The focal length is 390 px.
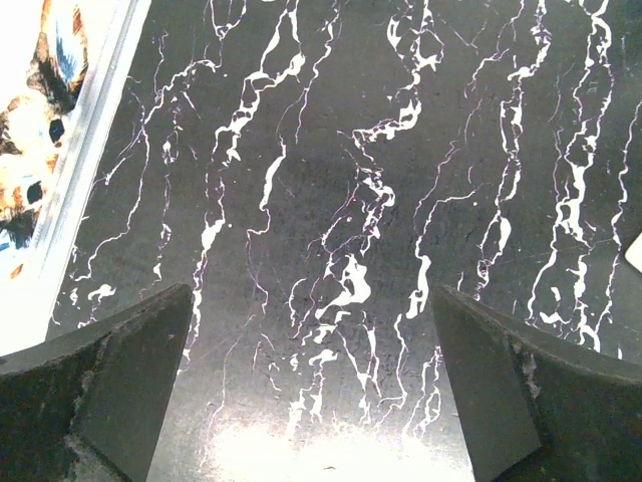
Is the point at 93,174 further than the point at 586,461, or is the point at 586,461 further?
the point at 93,174

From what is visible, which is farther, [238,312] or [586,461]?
[238,312]

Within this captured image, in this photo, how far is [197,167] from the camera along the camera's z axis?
33.3 centimetres

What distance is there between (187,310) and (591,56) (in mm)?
391

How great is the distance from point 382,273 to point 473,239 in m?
0.081

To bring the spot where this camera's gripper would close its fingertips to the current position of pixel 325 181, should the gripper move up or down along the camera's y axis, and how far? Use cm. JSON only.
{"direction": "up", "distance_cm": 7.2}

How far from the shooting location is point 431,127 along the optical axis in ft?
1.090

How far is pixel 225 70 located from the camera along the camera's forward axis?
1.115 ft

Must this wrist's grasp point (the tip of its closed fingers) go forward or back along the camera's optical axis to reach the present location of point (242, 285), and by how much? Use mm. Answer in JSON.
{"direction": "forward", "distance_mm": 175}

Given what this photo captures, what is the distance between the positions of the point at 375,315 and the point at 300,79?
0.688 feet

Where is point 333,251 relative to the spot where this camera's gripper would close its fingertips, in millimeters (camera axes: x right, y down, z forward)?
(17, -13, 176)

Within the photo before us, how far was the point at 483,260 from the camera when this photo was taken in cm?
32.2

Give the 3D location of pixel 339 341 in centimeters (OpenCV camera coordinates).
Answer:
(2.1, 7.9, 31.9)

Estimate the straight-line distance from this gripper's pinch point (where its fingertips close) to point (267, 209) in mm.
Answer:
190

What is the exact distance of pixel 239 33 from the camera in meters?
0.343

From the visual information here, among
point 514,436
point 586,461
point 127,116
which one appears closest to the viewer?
point 586,461

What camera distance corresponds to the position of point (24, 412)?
2.57 inches

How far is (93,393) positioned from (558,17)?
1.413 feet

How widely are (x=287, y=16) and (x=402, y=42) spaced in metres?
0.104

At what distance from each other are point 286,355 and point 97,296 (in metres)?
0.165

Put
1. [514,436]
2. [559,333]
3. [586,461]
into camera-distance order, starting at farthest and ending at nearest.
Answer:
[559,333]
[514,436]
[586,461]

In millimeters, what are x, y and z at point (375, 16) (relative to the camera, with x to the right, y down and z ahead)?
(55, -200, 342)

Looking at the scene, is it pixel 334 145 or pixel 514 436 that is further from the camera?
pixel 334 145

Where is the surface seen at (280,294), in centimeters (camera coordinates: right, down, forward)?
(-2.7, 4.1, 32.3)

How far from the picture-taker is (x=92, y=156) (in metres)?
0.338

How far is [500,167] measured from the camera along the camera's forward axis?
32.8 centimetres

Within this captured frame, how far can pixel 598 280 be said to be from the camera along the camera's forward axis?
1.046 ft
